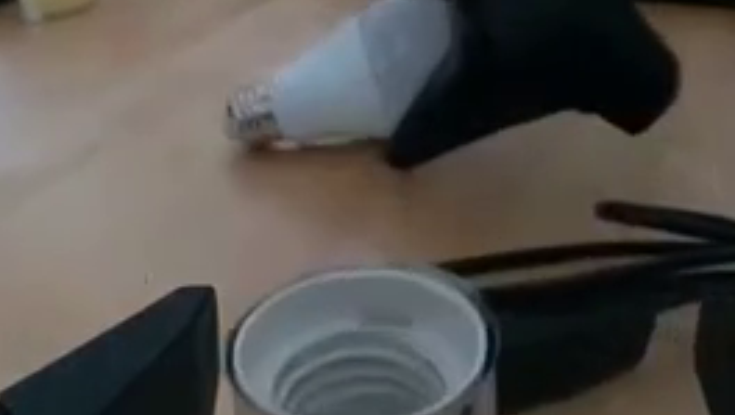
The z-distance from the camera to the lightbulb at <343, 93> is 13.1 inches.
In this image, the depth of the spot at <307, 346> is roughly 5.6 inches.
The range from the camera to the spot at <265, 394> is 5.3 inches.
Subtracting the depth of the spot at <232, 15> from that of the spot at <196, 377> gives -16.6 inches.
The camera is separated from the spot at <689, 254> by 9.9 inches.
